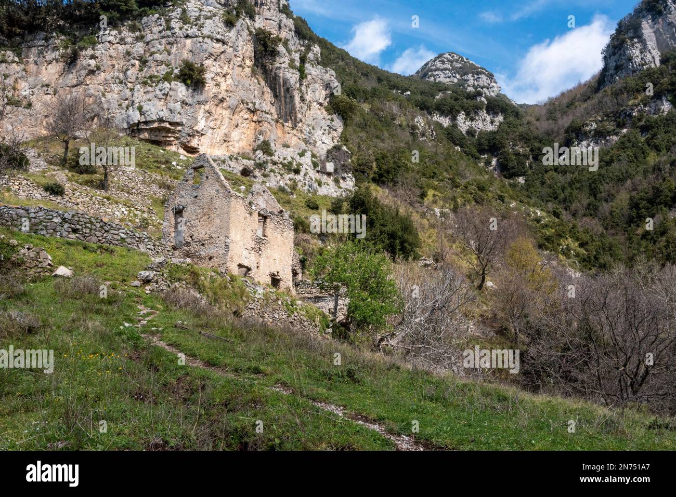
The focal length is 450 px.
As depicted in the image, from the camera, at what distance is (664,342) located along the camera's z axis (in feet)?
58.9

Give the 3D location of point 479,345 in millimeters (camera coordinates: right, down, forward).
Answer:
(7839, 5380, 24969)

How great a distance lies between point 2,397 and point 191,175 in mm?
12450

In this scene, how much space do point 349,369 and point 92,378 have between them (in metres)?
5.43

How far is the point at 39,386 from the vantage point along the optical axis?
7031 millimetres

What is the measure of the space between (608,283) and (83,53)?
48.0 m

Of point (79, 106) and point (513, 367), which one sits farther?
point (79, 106)

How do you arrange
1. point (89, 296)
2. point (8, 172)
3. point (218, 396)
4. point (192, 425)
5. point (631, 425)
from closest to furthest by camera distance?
point (192, 425), point (218, 396), point (631, 425), point (89, 296), point (8, 172)

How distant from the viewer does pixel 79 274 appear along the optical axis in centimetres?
1313

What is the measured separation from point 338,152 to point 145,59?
21.1 metres

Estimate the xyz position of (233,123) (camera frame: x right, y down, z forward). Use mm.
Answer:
(-10280, -12305, 44500)

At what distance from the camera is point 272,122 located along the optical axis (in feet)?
154

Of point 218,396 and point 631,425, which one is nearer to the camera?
point 218,396

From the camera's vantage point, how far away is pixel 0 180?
1686 cm

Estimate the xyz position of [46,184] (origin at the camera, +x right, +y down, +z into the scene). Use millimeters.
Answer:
(-15547, -3406, 24031)

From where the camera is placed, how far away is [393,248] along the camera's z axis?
32.1 meters

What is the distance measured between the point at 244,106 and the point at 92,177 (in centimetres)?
1954

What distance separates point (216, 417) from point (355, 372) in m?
4.28

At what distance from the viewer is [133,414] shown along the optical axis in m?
6.61

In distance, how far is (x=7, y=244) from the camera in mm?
12555

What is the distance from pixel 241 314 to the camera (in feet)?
48.6

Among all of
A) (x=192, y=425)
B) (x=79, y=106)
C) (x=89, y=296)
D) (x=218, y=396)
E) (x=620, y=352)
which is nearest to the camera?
(x=192, y=425)

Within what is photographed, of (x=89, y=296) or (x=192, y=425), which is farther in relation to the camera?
(x=89, y=296)
